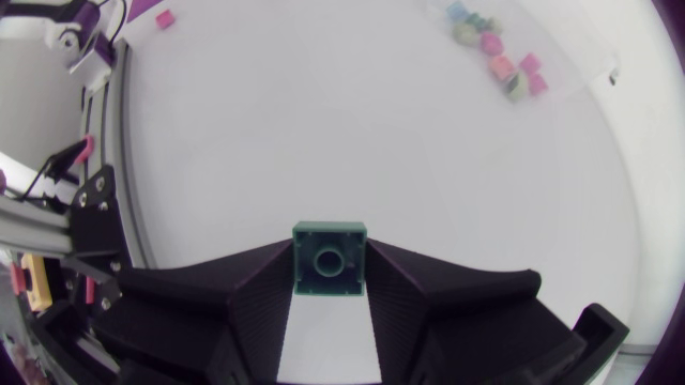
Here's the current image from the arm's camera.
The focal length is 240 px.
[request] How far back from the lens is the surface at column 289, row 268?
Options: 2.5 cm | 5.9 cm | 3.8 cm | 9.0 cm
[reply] 9.0 cm
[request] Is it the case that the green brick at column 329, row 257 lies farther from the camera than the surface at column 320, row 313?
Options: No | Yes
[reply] No
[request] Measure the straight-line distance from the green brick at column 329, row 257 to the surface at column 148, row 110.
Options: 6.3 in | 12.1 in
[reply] 12.1 in
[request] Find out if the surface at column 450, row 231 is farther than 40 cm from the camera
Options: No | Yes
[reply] No
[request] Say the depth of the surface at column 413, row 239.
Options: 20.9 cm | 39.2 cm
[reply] 20.9 cm
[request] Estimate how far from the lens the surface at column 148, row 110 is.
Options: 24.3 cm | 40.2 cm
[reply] 24.3 cm
